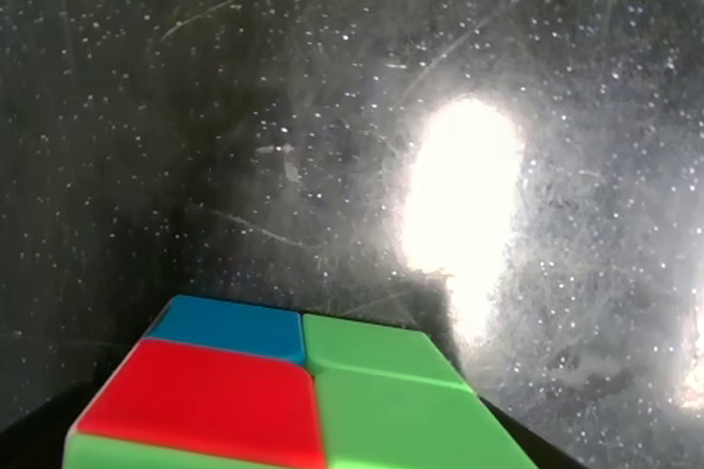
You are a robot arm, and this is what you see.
> my fingertips and the multicoloured puzzle cube, less than 8 cm apart? True or false?
True.
